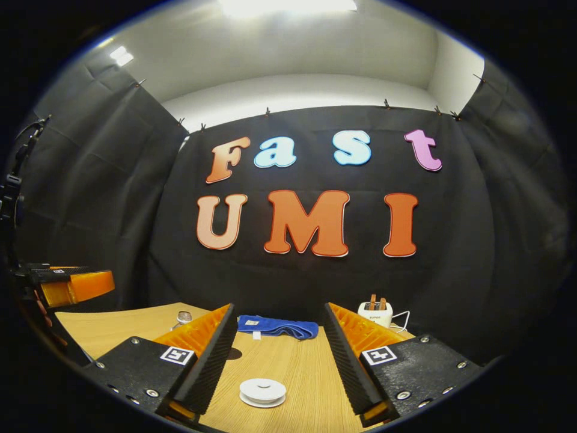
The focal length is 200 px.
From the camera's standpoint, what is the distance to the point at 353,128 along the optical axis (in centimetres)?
96.4

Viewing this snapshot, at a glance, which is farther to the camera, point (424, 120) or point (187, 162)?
point (187, 162)

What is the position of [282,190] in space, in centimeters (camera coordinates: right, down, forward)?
(-3.0, -13.8, 90.4)

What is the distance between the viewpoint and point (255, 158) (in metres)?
1.033

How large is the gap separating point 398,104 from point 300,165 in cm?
117.2

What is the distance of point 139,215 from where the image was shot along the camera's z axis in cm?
86.1

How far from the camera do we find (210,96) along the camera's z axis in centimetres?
206.0

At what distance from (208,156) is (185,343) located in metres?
1.299

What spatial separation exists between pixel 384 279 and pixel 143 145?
163.0 centimetres

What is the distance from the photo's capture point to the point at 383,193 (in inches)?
30.35

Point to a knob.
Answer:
(263, 385)

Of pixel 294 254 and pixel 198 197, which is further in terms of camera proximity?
pixel 198 197

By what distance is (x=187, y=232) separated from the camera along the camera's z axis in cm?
93.4

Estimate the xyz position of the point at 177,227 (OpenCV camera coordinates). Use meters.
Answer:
(-0.634, 0.069, 0.957)

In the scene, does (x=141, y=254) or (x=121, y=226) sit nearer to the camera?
(x=121, y=226)

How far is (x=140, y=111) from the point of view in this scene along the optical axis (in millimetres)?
891

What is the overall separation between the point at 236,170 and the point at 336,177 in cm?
55.1

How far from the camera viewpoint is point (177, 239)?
0.929m
